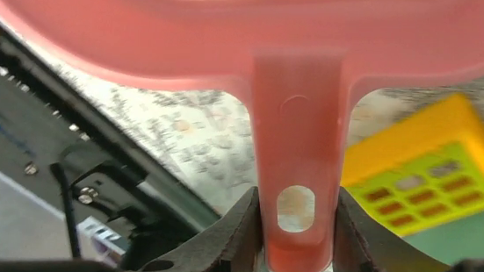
Starting at the pink dustpan in the picture, which direction, right or left, leads horizontally to the dustpan handle?
Right.

Going to the pink dustpan after the dustpan handle, would the gripper head left or right?
Left.

